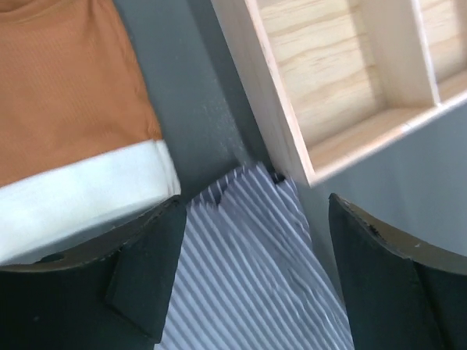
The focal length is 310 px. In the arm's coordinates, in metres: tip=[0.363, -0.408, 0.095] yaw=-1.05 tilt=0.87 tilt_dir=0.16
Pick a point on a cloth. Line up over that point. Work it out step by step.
Cloth: at (254, 289)
Going straight down, the gripper lands at: (217, 183)
Error right in the image ≈ 0.028 m
Error up in the image ≈ -0.085 m
Image right, in the arm's axes = (cos(yaw), sin(yaw)) = (cos(-1.05), sin(-1.05)) = (0.498, -0.867)
Image up, in the arm's axes = (-sin(yaw), cos(yaw)) = (0.867, 0.498)
Move = error right × image right + error up × image up = 0.028 × (0.498, -0.867) + (-0.085) × (0.867, 0.498) = (-0.060, -0.067) m
Goal = tip + move = (0.363, -0.408) + (-0.060, -0.067) = (0.303, -0.475) m
Length of the move = √((-0.060)² + (-0.067)²) = 0.090 m
Lined up before the move (within 0.02 m)? 0.090 ≥ 0.02, so no
